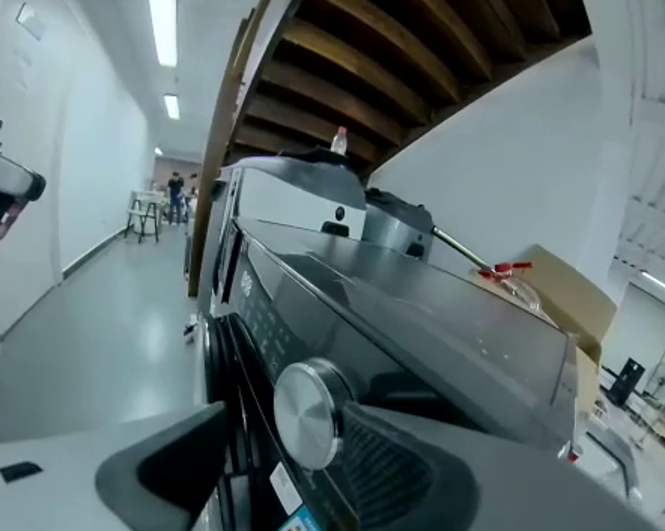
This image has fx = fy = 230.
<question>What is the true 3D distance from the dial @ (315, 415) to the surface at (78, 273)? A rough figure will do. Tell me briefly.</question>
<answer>Just about 2.6 metres.</answer>
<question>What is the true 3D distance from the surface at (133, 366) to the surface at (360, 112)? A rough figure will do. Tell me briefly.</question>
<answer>Just about 2.1 metres.</answer>
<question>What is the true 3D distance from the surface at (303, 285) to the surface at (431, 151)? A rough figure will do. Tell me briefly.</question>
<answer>Just about 1.8 metres.</answer>
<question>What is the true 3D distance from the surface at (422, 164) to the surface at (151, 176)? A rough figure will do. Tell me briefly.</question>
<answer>Just about 4.4 metres.</answer>
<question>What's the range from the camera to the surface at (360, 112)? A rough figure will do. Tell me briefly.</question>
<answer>The depth is 1.4 metres.</answer>
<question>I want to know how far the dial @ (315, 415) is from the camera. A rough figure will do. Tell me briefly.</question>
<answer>0.1 metres or so.</answer>
